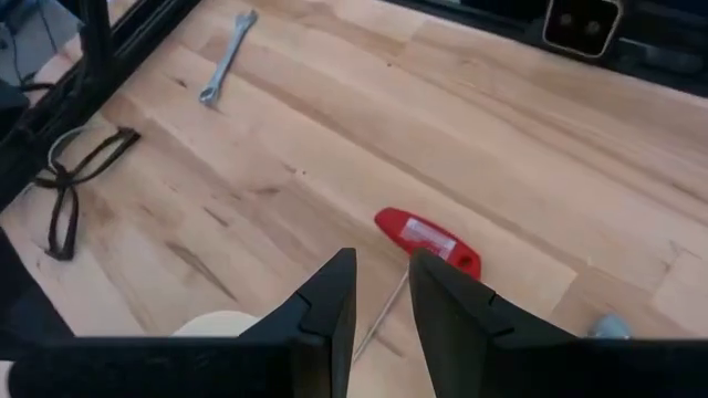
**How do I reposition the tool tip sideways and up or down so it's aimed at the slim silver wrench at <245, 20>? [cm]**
Left by 13.7 cm, up by 11.1 cm.

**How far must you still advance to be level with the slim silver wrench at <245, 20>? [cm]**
34.7 cm.

